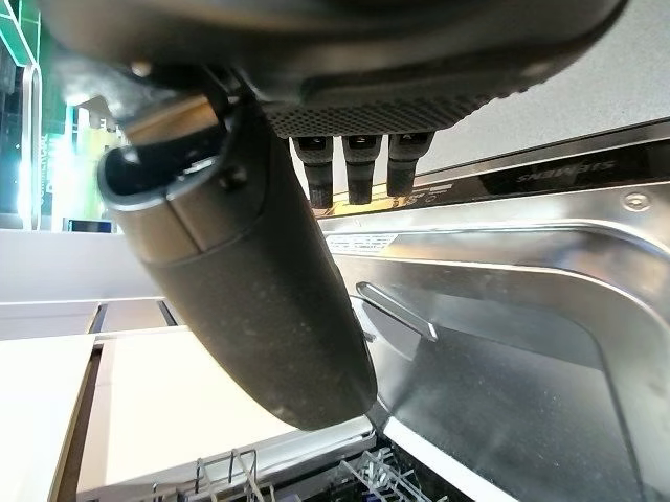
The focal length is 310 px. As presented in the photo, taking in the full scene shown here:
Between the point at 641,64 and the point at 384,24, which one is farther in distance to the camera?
the point at 641,64

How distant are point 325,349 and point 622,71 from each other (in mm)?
190

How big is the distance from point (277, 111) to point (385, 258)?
130mm

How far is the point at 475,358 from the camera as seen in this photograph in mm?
247

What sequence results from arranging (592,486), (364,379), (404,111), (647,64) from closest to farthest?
(404,111), (364,379), (647,64), (592,486)

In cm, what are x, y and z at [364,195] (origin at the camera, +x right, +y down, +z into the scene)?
(1.5, -3.3, 15.7)

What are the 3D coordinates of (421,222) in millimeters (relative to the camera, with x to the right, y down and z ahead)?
(50, -22, 180)

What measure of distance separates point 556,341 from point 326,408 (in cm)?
13.9

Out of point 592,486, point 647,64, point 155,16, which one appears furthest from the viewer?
point 592,486

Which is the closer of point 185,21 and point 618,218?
point 185,21

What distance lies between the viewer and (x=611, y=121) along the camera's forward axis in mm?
153

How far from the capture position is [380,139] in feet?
0.410

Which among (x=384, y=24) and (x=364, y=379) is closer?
(x=384, y=24)

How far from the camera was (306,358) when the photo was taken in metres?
0.081

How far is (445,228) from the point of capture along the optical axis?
16.4 centimetres

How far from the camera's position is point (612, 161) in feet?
0.417

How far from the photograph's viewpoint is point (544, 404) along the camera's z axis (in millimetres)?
214

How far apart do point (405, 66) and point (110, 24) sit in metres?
0.045

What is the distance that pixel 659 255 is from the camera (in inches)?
3.92

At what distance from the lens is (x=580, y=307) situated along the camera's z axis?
0.378ft

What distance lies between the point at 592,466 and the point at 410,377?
0.589 feet

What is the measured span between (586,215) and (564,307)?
3.6 cm

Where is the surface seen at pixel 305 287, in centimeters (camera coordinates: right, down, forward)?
(-0.7, 0.6, 7.3)
